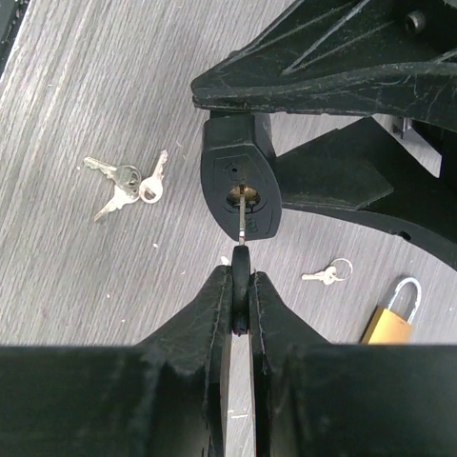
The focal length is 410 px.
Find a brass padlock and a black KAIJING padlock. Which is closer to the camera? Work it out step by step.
Brass padlock: at (387, 328), depth ≈ 45.8 cm
Black KAIJING padlock: at (236, 140), depth ≈ 14.3 cm
Comparison: 14.3 < 45.8
Closer to the camera: black KAIJING padlock
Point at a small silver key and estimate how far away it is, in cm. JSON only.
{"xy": [149, 192], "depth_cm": 29.7}
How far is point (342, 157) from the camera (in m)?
0.197
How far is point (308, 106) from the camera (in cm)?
13.9
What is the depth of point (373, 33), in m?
0.142
